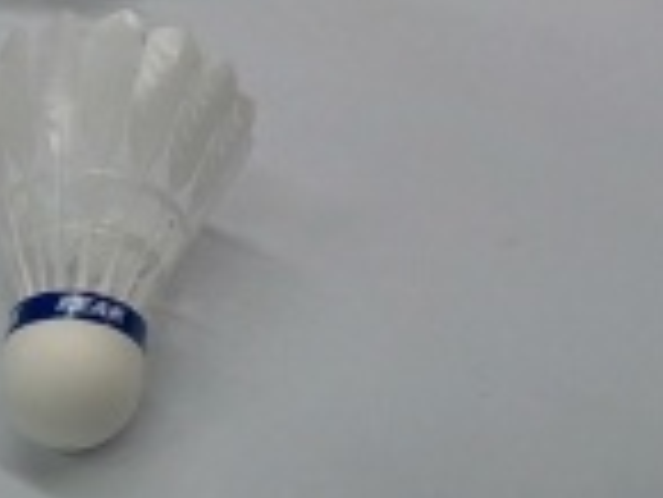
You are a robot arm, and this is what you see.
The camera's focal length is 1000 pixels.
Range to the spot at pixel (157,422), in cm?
18.9 cm.
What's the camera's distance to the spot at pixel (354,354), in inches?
8.2 in.
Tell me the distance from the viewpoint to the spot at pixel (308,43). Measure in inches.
12.6 in.
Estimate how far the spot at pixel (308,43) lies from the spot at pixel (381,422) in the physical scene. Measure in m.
0.163 m.
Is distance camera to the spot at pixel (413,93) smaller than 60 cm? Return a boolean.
True
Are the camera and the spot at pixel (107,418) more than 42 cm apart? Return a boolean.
False
